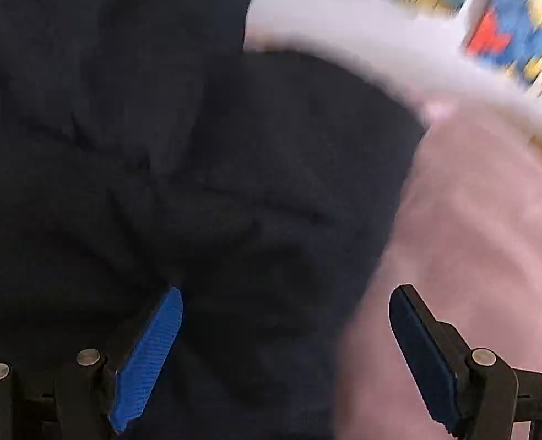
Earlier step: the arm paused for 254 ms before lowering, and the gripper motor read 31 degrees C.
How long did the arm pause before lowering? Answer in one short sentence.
The arm paused for 254 ms.
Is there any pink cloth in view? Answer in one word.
Yes
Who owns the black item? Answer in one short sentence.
The photo can't show who owns it.
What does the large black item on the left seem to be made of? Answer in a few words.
Soft fabric
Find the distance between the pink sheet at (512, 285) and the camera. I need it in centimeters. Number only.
14.7
